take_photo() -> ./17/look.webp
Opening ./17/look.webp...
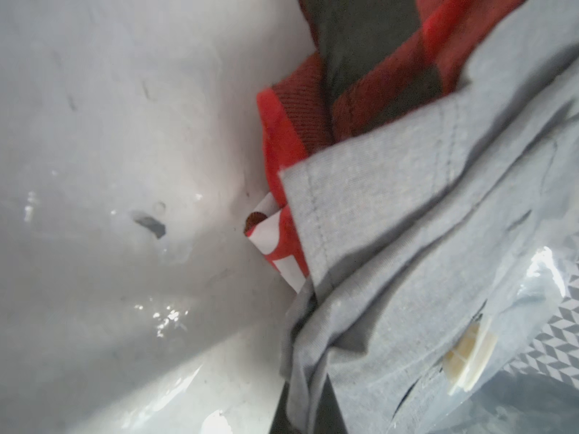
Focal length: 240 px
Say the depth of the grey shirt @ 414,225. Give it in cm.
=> 7.6cm.
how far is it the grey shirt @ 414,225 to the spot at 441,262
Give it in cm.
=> 2.2cm.
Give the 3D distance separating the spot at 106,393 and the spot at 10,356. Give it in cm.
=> 3.2cm.
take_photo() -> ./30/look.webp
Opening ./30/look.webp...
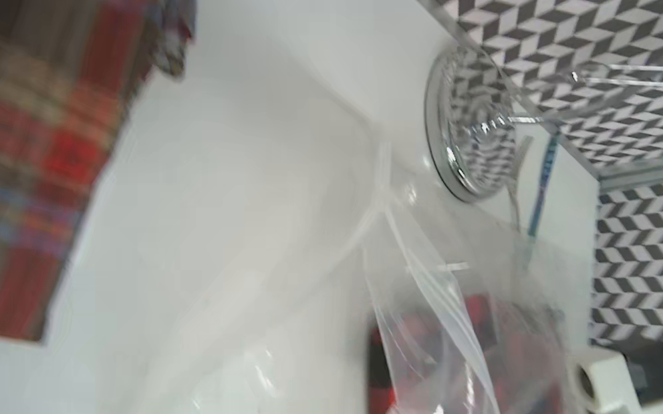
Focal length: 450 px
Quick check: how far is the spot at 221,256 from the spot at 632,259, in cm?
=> 75.4cm.
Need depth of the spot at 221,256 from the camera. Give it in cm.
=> 30.2cm.
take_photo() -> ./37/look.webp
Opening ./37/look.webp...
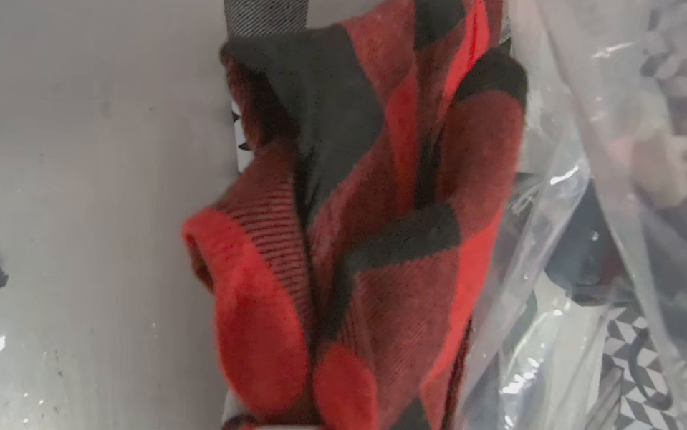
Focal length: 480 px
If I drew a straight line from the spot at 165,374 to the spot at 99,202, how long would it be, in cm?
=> 7.5cm.
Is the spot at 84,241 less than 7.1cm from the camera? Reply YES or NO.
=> NO.
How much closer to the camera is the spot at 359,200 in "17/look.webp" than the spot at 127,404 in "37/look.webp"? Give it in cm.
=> 11.8cm.
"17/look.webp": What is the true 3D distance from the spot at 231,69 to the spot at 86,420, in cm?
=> 11.6cm.
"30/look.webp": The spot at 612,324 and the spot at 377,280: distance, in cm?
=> 58.6cm.
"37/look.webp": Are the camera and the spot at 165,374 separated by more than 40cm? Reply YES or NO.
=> NO.
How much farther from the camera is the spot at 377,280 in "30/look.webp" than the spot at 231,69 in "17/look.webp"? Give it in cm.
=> 34.1cm.
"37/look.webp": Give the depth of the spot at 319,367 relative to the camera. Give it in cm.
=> 7.9cm.
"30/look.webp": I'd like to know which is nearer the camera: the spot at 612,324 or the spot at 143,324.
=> The spot at 143,324.
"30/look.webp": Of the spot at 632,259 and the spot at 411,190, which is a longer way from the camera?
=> The spot at 632,259.
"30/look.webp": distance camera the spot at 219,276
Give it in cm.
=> 29.8cm.
